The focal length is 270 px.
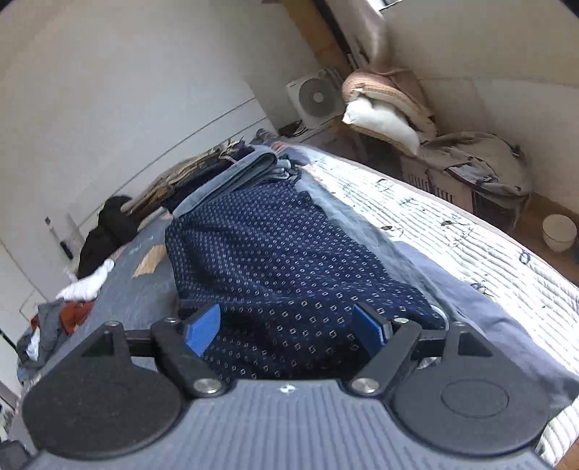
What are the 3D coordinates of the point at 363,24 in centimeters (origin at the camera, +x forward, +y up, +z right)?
(83.3, 93.5, 32.6)

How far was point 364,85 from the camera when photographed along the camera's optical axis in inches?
33.57

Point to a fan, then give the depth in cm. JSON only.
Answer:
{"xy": [315, 97], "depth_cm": 142.1}

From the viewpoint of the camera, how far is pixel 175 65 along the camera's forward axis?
1426mm

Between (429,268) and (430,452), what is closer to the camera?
(430,452)

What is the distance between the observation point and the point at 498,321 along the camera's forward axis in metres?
0.18

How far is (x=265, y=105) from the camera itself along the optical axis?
164.0 centimetres

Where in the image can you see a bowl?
[558,231]

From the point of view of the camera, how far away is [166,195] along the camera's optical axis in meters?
0.67

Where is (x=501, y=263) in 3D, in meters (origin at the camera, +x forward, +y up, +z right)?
(0.254, -0.025, 0.265)

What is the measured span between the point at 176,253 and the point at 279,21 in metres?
1.81

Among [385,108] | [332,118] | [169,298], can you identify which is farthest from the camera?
[332,118]

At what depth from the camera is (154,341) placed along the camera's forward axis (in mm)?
78

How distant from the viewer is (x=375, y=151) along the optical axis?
1195 mm

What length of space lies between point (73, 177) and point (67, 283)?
41.30 inches

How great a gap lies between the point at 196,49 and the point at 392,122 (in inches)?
57.08

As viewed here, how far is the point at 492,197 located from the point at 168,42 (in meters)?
2.03

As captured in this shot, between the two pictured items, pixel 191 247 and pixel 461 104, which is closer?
pixel 191 247

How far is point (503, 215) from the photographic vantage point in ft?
1.95
